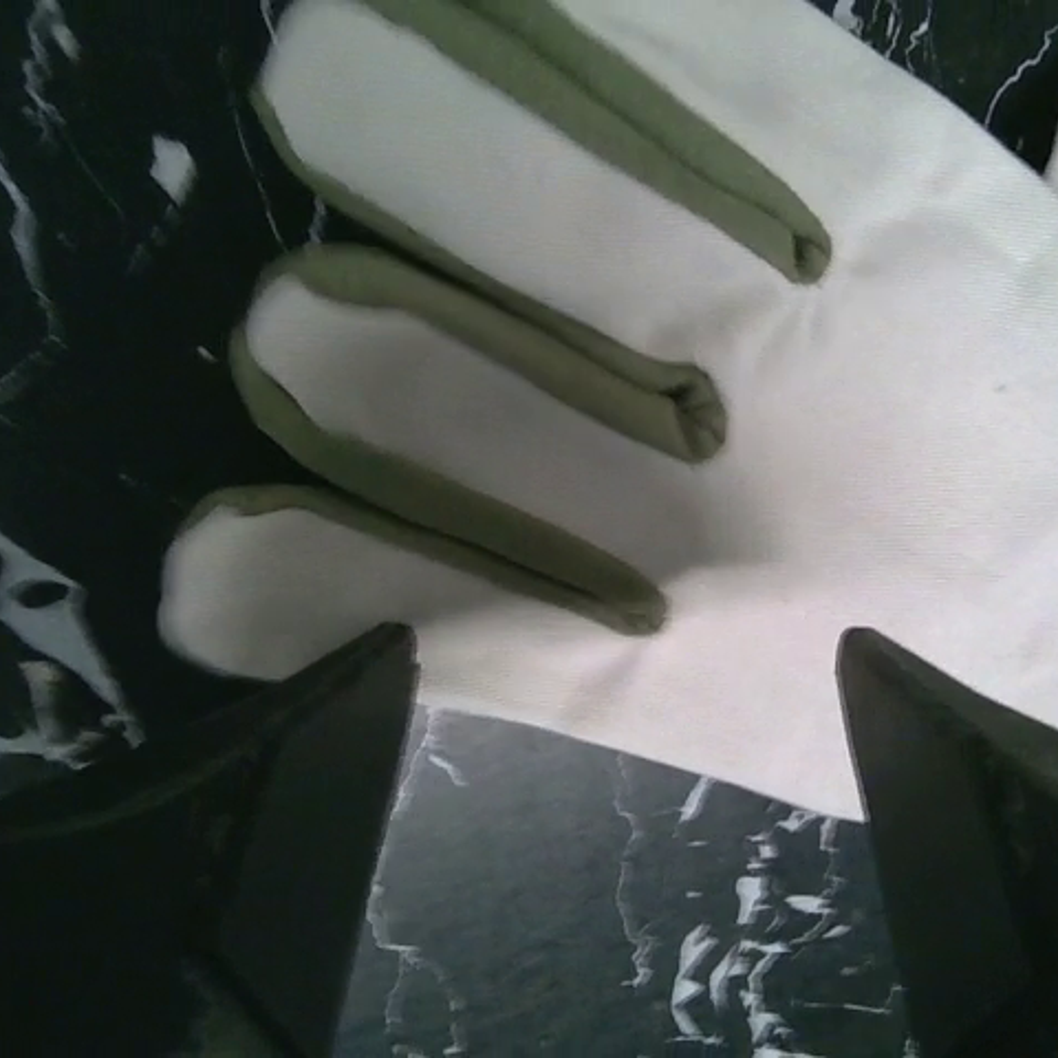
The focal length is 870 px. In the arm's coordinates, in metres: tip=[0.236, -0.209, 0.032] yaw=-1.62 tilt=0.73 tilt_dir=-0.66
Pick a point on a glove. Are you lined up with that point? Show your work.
Glove: pixel (741, 364)
Spot straight below the gripper: (593, 619)
Offset right in the picture ≈ 0.029 m
Offset up in the picture ≈ 0.045 m
Picture right, in the arm's axes = (cos(yaw), sin(yaw)) = (cos(-1.62), sin(-1.62)) = (-0.049, -0.999)
Picture up, in the arm's axes = (-sin(yaw), cos(yaw)) = (0.999, -0.049)
Move = offset right * picture right + offset up * picture up = 0.029 * (-0.049, -0.999) + 0.045 * (0.999, -0.049) = (0.044, -0.031) m
New position = tip + move = (0.236, -0.209) + (0.044, -0.031) = (0.280, -0.240) m
Length of the move = sqrt(0.044^2 + (-0.031)^2) = 0.054 m
Lined up (within 0.02 m)? 0.054 >= 0.02, so no
